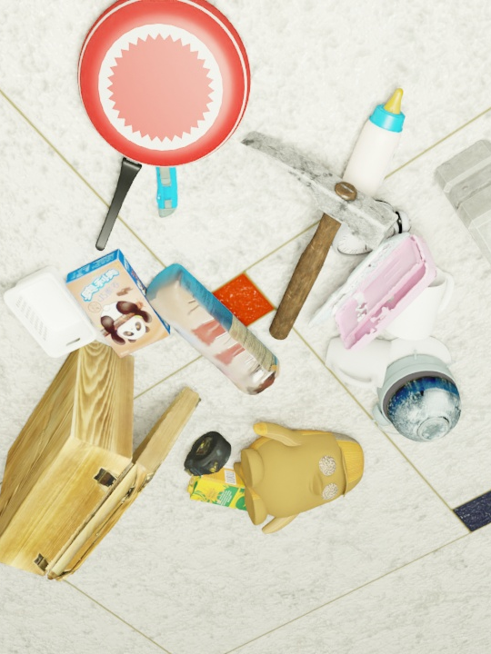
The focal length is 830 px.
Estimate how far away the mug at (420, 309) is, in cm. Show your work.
Endpoints: (448, 273), (390, 339)
Actual span ≈ 12.9 cm
Span in pixels = sqrt((448 - 390)^2 + (339 - 273)^2) = 88 px
Distance from the camera = focal length * actual span / span in pixels = 830 * 12.9 / 88 = 121.7 cm
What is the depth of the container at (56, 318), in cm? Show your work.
Endpoints: (25, 276), (72, 351)
Actual span ≈ 12.6 cm
Span in pixels = sqrt((72 - 25)^2 + (351 - 276)^2) = 89 px
Distance from the camera = focal length * actual span / span in pixels = 830 * 12.6 / 89 = 117.5 cm
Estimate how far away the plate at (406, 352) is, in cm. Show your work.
Endpoints: (382, 375), (451, 357)
Actual span ≈ 11.3 cm
Span in pixels = sqrt((451 - 382)^2 + (375 - 357)^2) = 71 px
Distance from the camera = focal length * actual span / span in pixels = 830 * 11.3 / 71 = 132.1 cm
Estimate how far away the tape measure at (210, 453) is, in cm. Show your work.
Endpoints: (187, 454), (230, 454)
Actual span ≈ 7.1 cm
Span in pixels = 230 - 187 = 43 px
Distance from the camera = focal length * actual span / span in pixels = 830 * 7.1 / 43 = 137.0 cm
